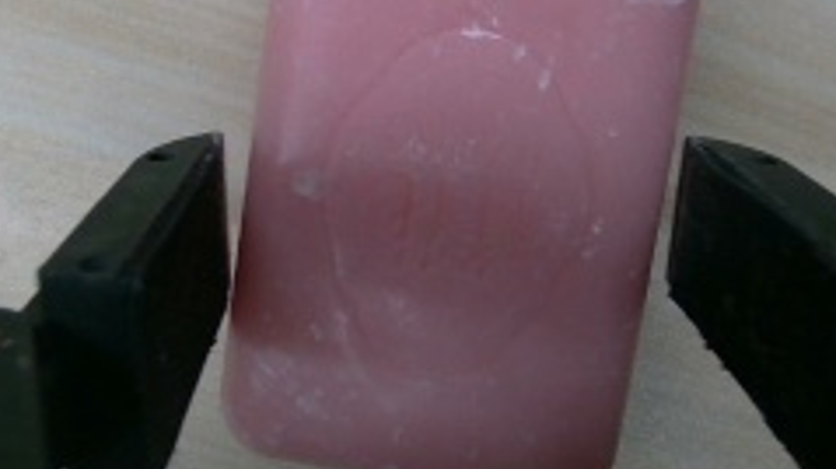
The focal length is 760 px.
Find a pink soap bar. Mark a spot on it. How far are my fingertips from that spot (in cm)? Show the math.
Where the fingertips would meet: at (443, 183), depth ≈ 11.2 cm
Pink soap bar: at (480, 33), depth ≈ 7.7 cm
Forward = object depth - fingertip depth = 7.7 - 11.2 = -3.5 cm
Right of the fingertips ≈ 0.1 cm
Down from the fingertips ≈ -1.7 cm
Straight-line distance = √(forward² + right² + down²) = √((-3.5)² + 0.1² + (-1.7)²) = 3.9 cm
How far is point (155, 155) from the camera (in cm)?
8.9
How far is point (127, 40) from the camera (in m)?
0.121
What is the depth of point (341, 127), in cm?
7.9
